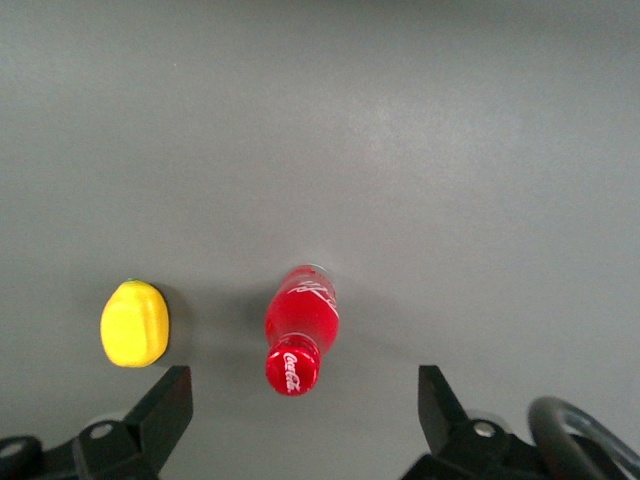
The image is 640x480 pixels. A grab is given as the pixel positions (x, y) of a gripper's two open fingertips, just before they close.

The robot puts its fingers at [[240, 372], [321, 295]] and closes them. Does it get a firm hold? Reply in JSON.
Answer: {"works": true}

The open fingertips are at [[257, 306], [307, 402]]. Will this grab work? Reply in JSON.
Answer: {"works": true}

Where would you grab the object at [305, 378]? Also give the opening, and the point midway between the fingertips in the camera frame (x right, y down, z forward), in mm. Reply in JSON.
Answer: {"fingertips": [[255, 332], [339, 345]], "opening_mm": 48, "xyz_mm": [-15, 56, 217]}

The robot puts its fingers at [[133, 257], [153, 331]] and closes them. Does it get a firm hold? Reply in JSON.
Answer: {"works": false, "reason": "finger_hits_object"}

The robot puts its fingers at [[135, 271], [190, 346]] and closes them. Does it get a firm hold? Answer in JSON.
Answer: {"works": false, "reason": "slips"}

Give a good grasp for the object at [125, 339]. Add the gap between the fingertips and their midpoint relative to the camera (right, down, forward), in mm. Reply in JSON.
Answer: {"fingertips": [[112, 285], [163, 362]], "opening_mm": 86, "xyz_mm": [-174, 79, 358]}

